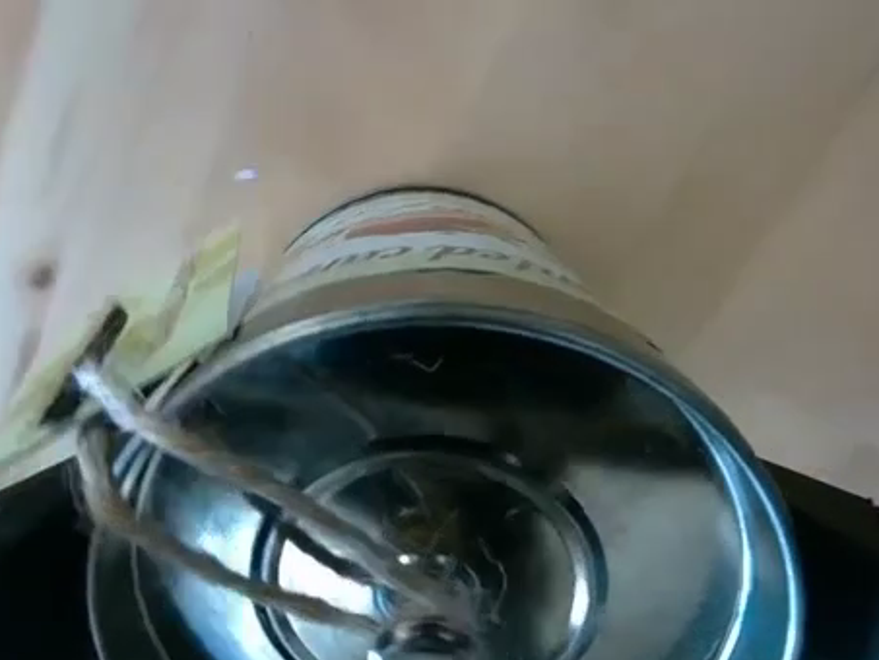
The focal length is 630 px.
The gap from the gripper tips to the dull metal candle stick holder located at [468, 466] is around 4 cm.
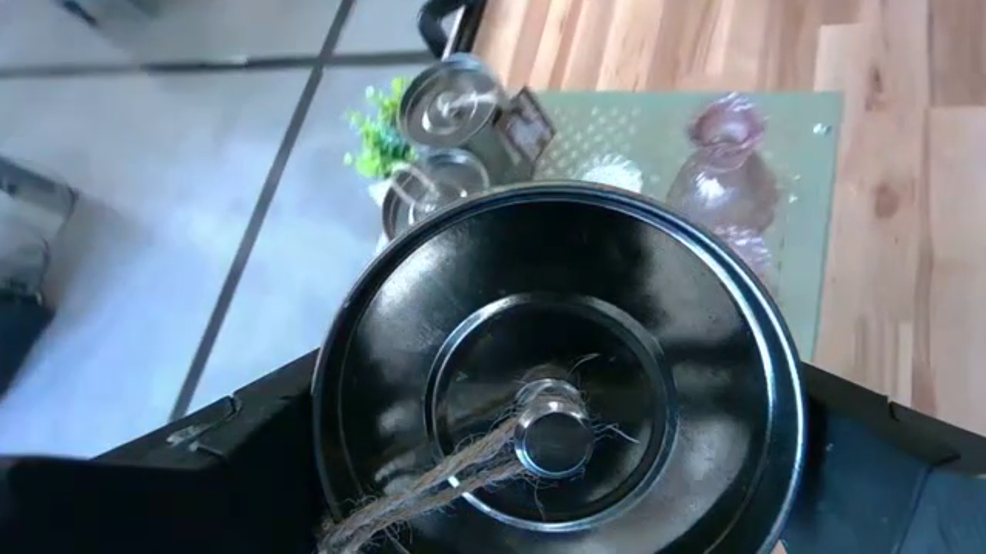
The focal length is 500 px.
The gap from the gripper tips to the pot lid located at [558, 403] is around 3 cm.
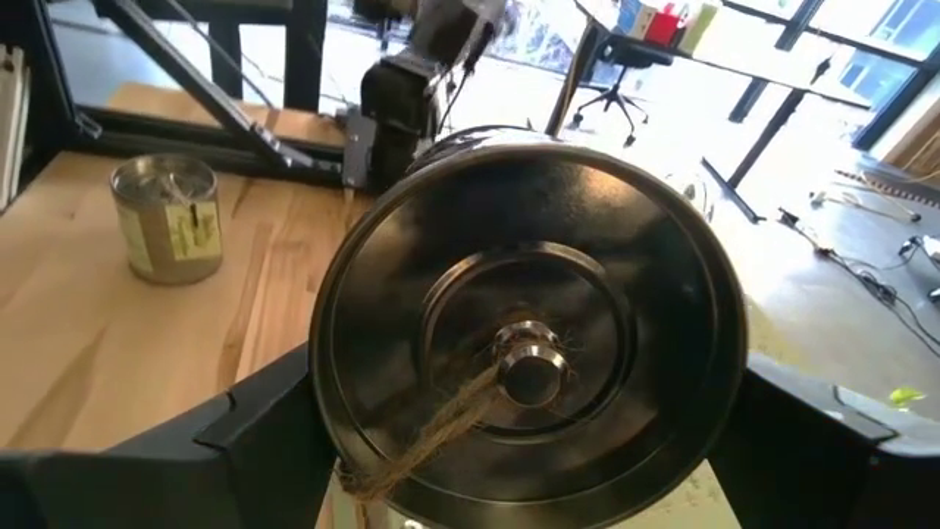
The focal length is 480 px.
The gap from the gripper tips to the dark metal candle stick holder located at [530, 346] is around 3 cm.
